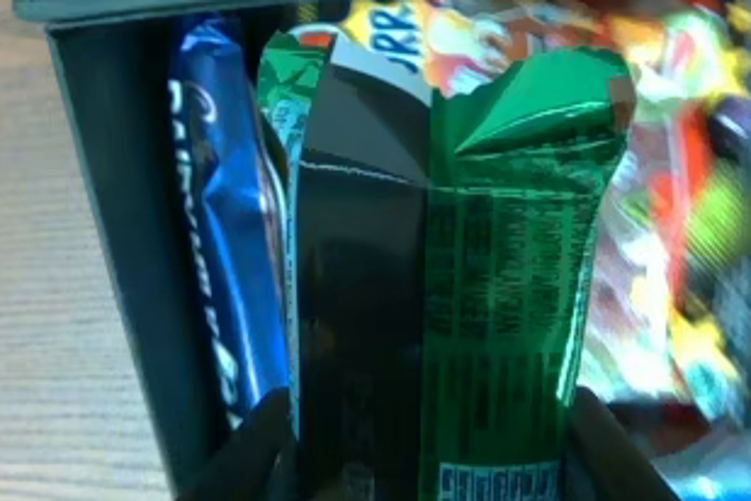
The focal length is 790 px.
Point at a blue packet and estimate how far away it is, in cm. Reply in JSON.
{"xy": [229, 183], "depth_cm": 20.8}
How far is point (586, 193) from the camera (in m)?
0.075
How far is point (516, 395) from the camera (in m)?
0.077
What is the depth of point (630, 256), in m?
0.191
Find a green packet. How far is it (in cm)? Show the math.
Position in the image: (445, 186)
Endpoints: (291, 311), (585, 321)
Apparent size = sqrt((585 - 291)**2 + (321 - 311)**2) = 294 px
Real size ~ 2.9 cm
Depth = focal length * real size / apparent size = 790 * 2.9 / 294 = 7.8 cm
